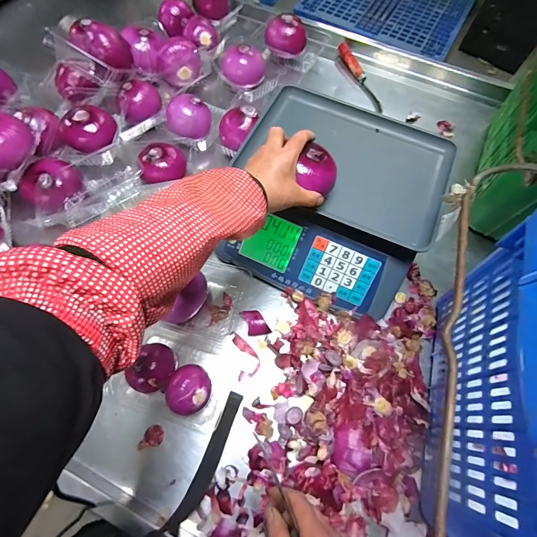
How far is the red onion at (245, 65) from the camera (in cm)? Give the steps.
Edge pixels: (219, 65), (266, 65)
Real span across the line of sight ≈ 10.8 cm
Span in pixels = 266 − 219 = 47 px
Focal length ≈ 310 px
Distance from the camera = focal length × real span ÷ span in pixels = 310 × 10.8 ÷ 47 = 71.2 cm
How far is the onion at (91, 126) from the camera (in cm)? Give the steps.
Edge pixels: (58, 129), (117, 129)
Real span across the line of sight ≈ 11.3 cm
Span in pixels = 117 − 58 = 59 px
Distance from the camera = focal length × real span ÷ span in pixels = 310 × 11.3 ÷ 59 = 59.4 cm
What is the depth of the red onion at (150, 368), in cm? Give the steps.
Edge pixels: (168, 346), (137, 391)
Real span across the line of sight ≈ 8.2 cm
Span in pixels = √((168 − 137)² + (391 − 346)²) = 55 px
Distance from the camera = focal length × real span ÷ span in pixels = 310 × 8.2 ÷ 55 = 46.2 cm
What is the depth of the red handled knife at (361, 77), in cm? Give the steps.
Edge pixels: (338, 45), (381, 113)
Real span across the line of sight ≈ 19.9 cm
Span in pixels = √((381 − 338)² + (113 − 45)²) = 80 px
Distance from the camera = focal length × real span ÷ span in pixels = 310 × 19.9 ÷ 80 = 77.1 cm
